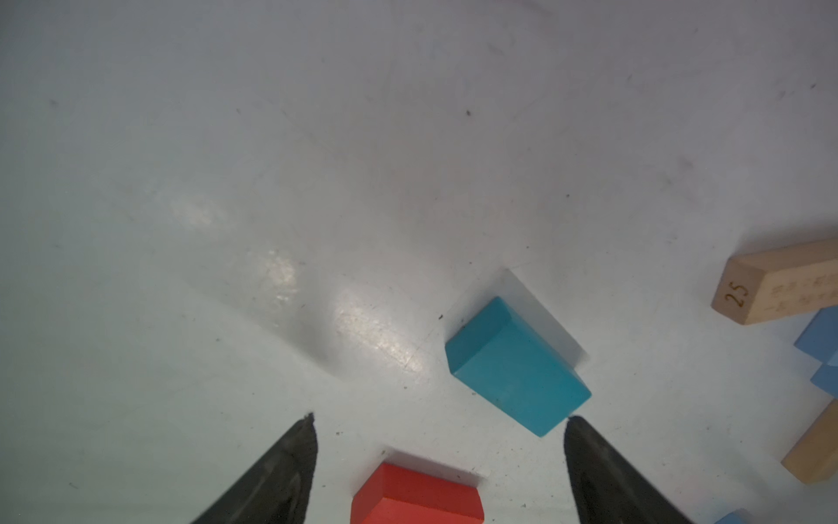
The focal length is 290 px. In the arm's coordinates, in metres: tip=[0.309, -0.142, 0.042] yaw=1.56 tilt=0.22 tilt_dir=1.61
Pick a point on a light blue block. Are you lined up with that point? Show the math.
Light blue block: at (502, 359)
Going straight down, the gripper lands at: (412, 363)
Gap right in the picture ≈ 0.031 m
Gap up in the picture ≈ 0.008 m
Picture right, in the arm's axes = (cos(yaw), sin(yaw)) = (cos(1.56), sin(1.56)) = (0.011, 1.000)
Picture up, in the arm's axes = (-sin(yaw), cos(yaw)) = (-1.000, 0.011)
Move = gap right × picture right + gap up × picture up = 0.031 × (0.011, 1.000) + 0.008 × (-1.000, 0.011) = (-0.008, 0.031) m
Goal = tip + move = (0.309, -0.142) + (-0.008, 0.031) = (0.301, -0.111) m
Distance to move = √((-0.008)² + 0.031²) = 0.032 m
Lined up (within 0.02 m)? 0.032 ≥ 0.02, so no
